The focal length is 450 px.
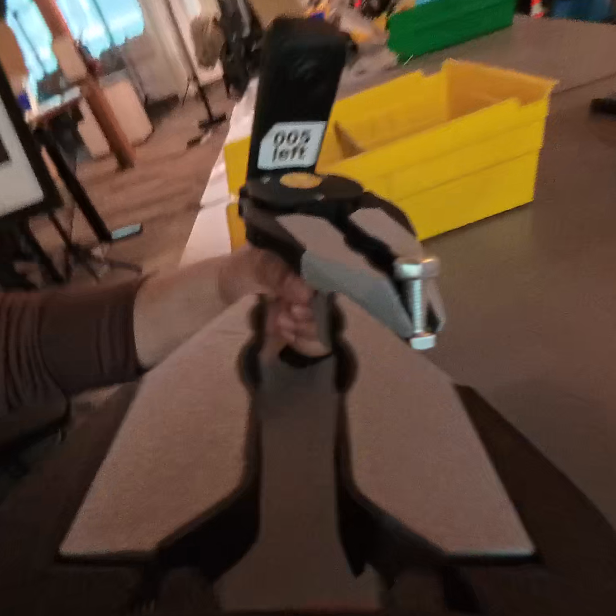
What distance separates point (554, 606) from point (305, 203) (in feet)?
0.75

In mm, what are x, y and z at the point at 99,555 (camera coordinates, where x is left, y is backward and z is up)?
(29, -60, -35)

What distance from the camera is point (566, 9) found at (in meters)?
3.63

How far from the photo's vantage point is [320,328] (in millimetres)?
247

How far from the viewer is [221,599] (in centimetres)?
21.6

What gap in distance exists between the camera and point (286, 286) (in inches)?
10.96

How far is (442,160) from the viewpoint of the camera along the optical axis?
0.39 metres

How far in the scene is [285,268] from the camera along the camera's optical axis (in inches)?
11.01

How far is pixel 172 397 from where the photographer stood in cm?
8.9

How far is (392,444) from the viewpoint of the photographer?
0.261ft

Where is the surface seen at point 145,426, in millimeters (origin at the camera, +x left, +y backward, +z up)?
(31, -82, -22)

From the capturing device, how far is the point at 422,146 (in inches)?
14.92

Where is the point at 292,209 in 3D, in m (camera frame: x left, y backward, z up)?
(0.009, -0.257, 0.055)

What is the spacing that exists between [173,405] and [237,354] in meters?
0.02
